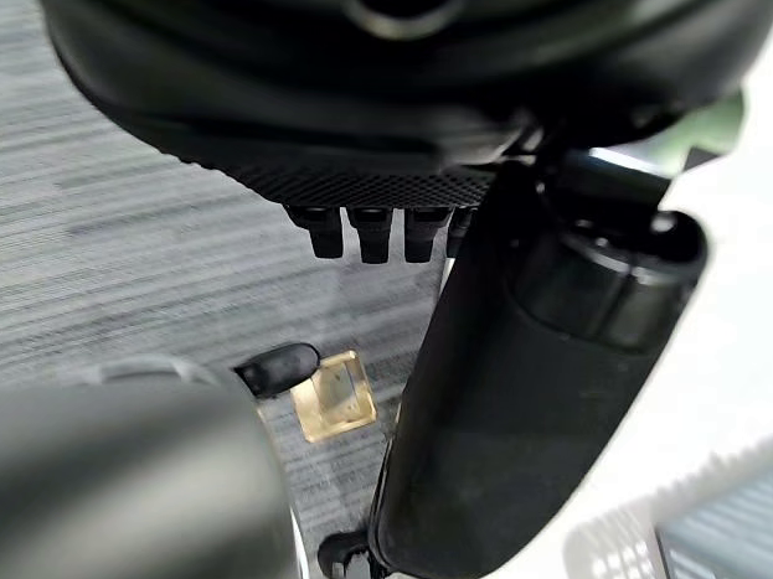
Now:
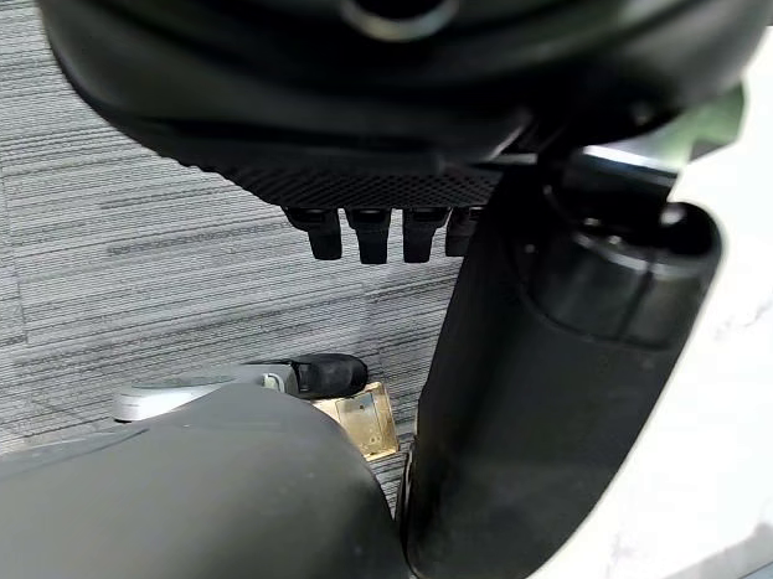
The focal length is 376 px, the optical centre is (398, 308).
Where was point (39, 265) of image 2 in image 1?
out of view
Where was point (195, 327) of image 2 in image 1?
[162, 305]
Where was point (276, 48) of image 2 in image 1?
on the gripper
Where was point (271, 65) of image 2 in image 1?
on the gripper
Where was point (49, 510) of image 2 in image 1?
out of view
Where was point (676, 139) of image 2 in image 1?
on the gripper
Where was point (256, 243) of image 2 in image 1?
[219, 217]
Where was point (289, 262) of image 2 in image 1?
[255, 235]
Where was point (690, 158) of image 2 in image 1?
on the gripper
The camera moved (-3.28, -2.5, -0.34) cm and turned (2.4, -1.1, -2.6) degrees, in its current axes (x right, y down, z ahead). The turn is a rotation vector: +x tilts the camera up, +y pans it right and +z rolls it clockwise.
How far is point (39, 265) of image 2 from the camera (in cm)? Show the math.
In image 1: out of view, so can't triangulate
Estimated depth ≈ 56.0 cm
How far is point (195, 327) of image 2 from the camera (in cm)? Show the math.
In image 1: (162, 305)
Lens distortion: small
Corrected for the turn = (162, 305) rotated by (-2.4, 1.1, 2.6) degrees = (172, 310)
Disparity in x = 172 − 195 = -23 px
Pixels from centre = 172 − 398 = -226 px
Depth = (focal length × move right − pixels from centre × move ahead) / disparity = (376 × (-3.28) − (-226) × (-0.34)) / (-23) = (-1233.28 − 76.84) / (-23) = -1310.12 / (-23) = 57.0 cm
